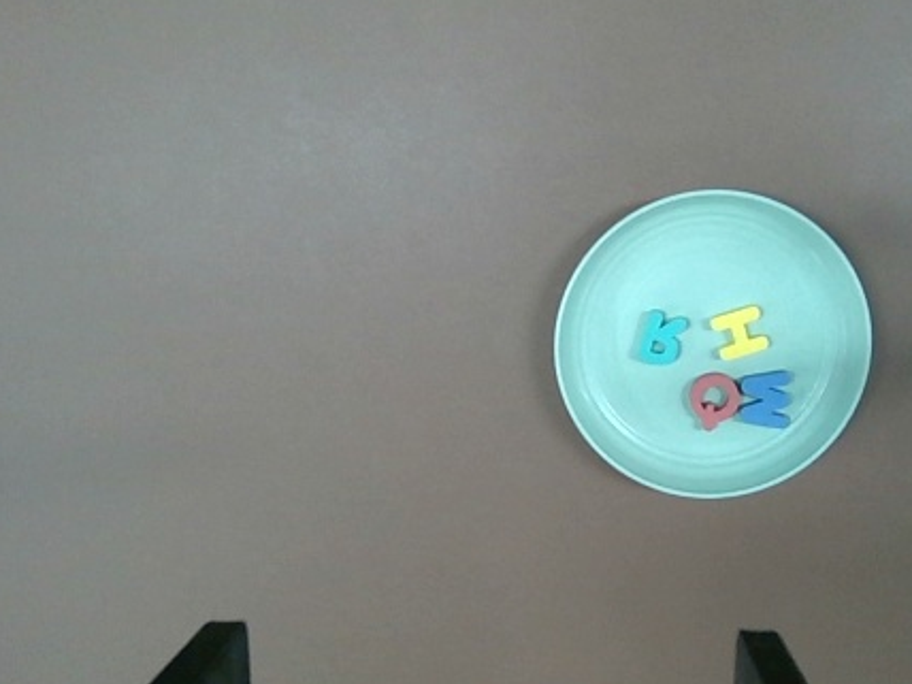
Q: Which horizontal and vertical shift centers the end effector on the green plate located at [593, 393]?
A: 4.2 cm to the right and 0.5 cm up.
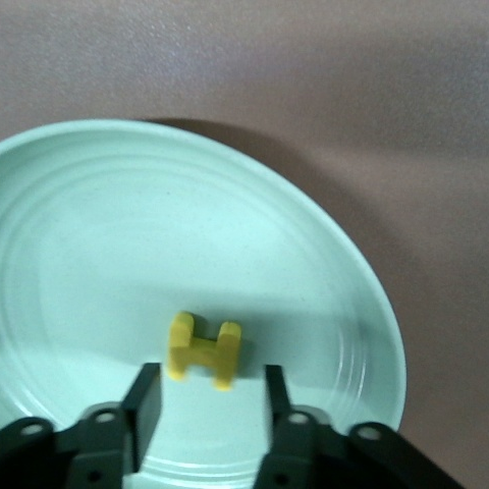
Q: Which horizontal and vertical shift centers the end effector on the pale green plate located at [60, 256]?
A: 6.6 cm to the left and 5.8 cm up.
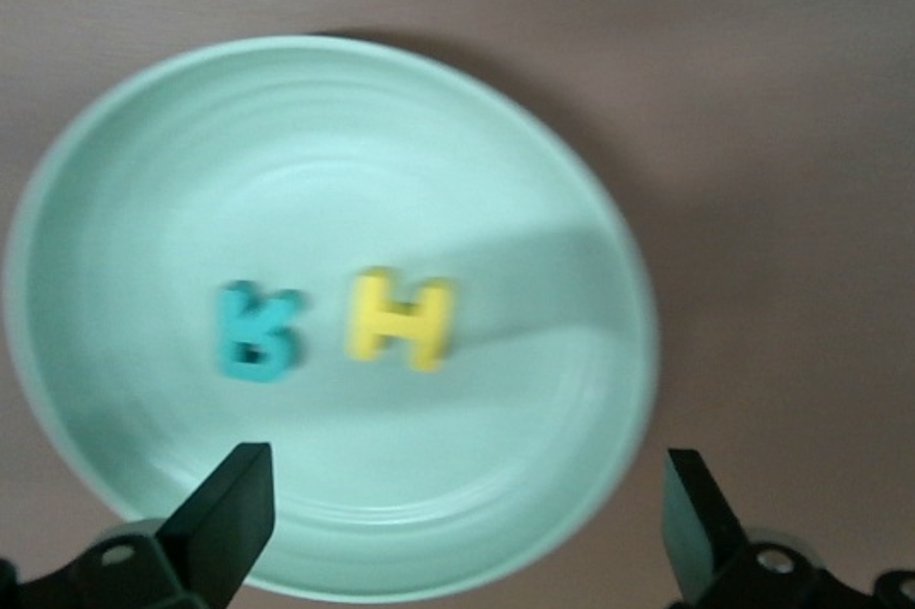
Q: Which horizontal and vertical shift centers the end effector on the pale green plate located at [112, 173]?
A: 11.3 cm to the left and 7.6 cm up.
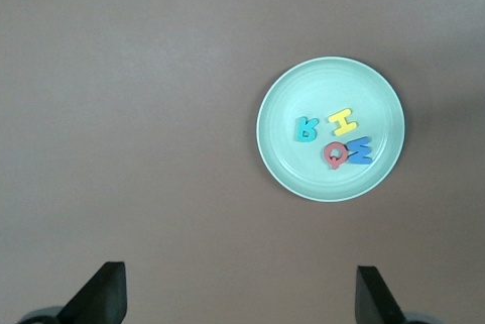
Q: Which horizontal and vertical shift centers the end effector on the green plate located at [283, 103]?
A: 3.4 cm to the right and 7.6 cm up.
